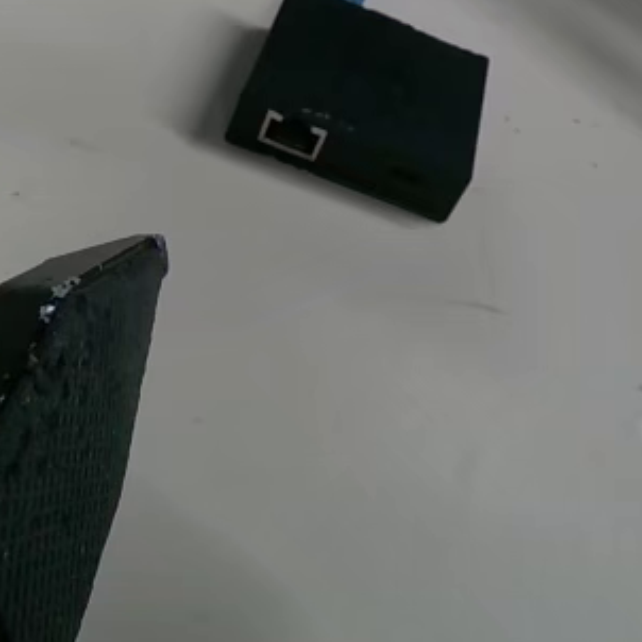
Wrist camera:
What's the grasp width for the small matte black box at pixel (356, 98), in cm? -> About 5.3 cm
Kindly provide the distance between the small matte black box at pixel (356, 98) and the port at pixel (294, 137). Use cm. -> About 1.7 cm
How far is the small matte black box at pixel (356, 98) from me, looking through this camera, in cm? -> About 19.0 cm
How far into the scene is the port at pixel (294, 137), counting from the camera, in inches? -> About 7.3 in
